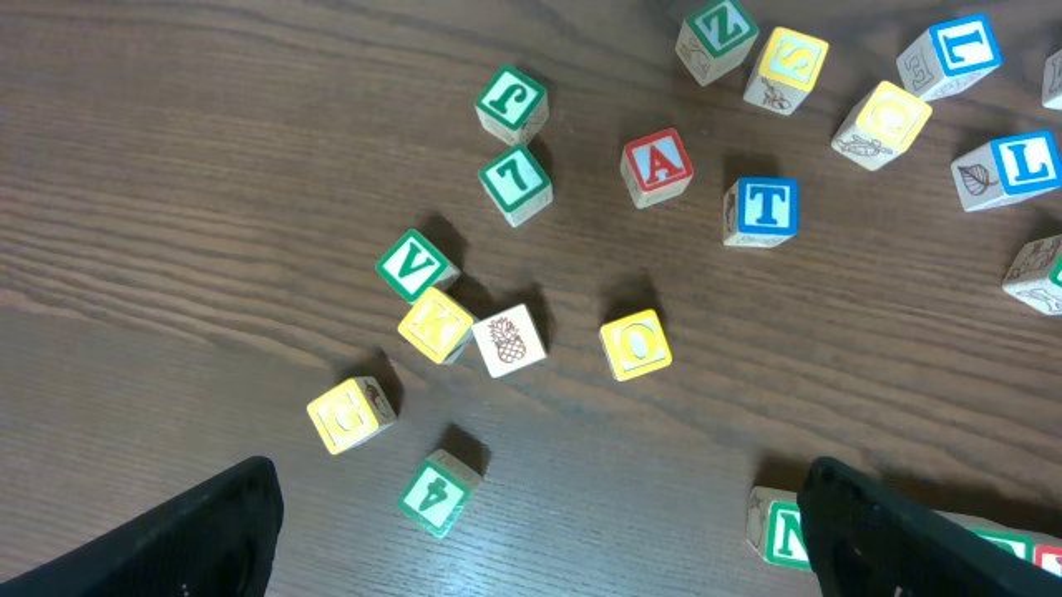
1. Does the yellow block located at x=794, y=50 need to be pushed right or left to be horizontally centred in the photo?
Left.
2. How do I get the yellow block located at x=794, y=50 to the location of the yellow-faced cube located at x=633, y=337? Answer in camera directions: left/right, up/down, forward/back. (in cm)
8.9 cm to the left, 15.3 cm down, 1.1 cm back.
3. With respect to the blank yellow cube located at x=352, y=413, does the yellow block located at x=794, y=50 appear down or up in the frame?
Up.
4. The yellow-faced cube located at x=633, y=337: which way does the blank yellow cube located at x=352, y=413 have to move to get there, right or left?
Right.
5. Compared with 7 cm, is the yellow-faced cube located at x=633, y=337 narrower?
Yes.
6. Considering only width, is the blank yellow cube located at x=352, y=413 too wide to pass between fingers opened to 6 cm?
No.
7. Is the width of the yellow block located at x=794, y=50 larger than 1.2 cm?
Yes.
